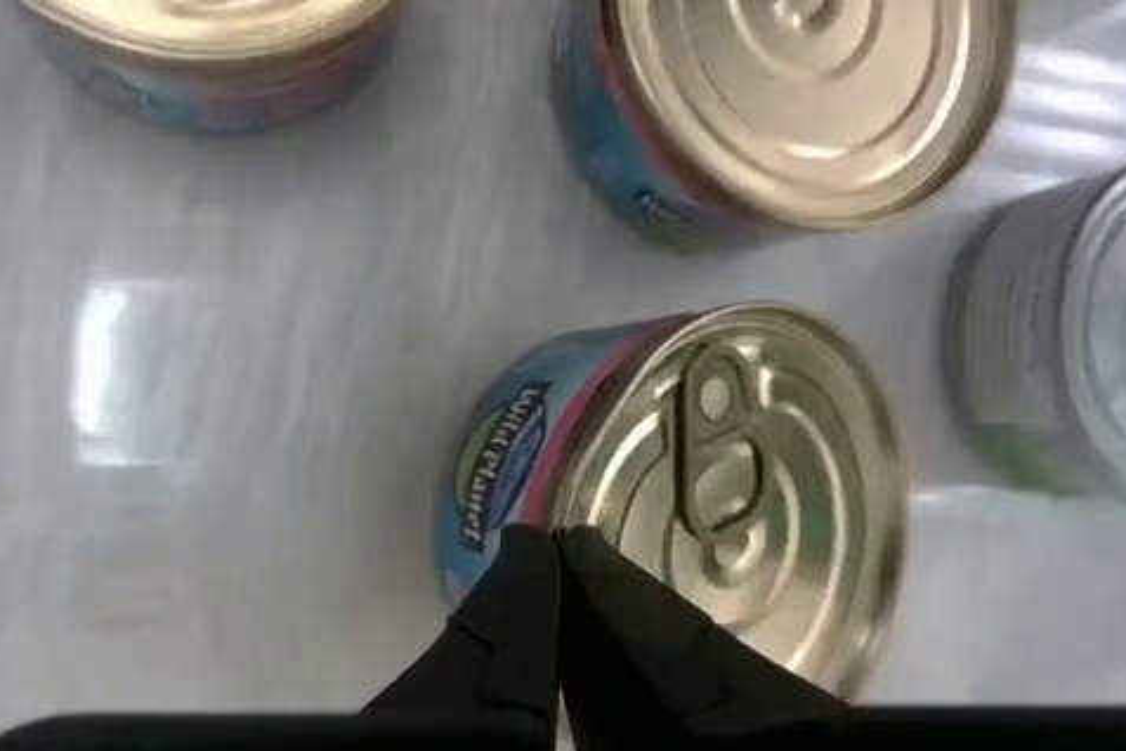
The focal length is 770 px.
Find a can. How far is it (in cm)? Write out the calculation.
Location: (1089, 291)
Edge pixels: (1085, 180), (1085, 494)
Span in the image = 494 − 180 = 314 px
Actual span ≈ 7.7 cm
Distance = focal length × actual span / span in the image = 770 × 7.7 / 314 = 18.9 cm
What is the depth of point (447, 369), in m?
0.172
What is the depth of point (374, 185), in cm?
16.6
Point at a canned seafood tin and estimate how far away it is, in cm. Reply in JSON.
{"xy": [690, 433], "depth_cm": 12.0}
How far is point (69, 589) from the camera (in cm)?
15.3
